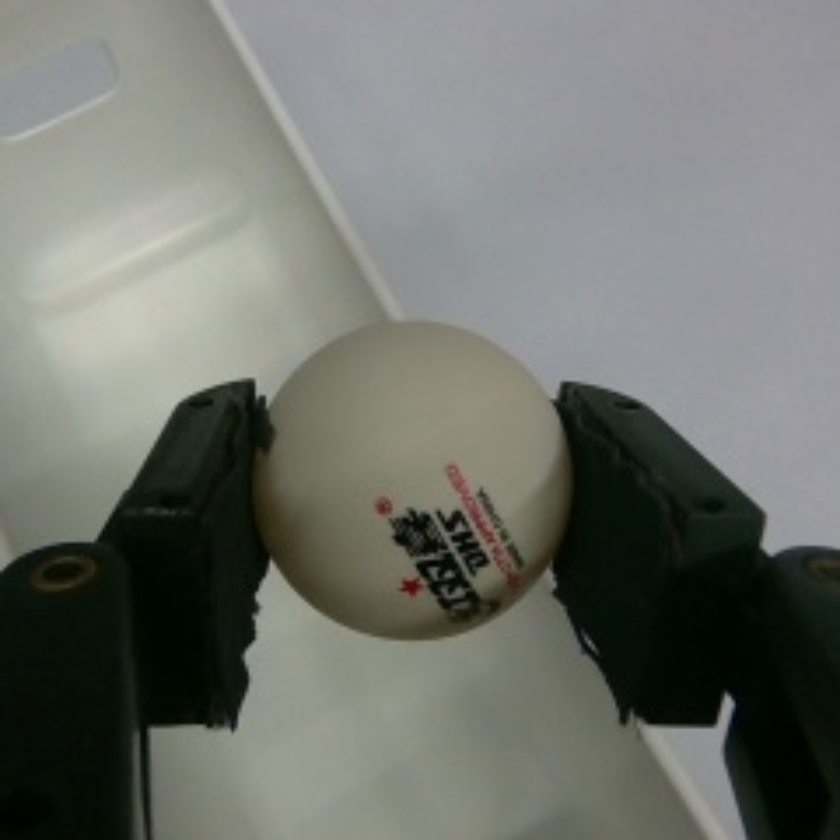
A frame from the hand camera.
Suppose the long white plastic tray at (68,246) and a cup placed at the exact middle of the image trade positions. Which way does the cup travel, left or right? Left.
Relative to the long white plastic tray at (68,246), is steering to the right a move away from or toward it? Away from.
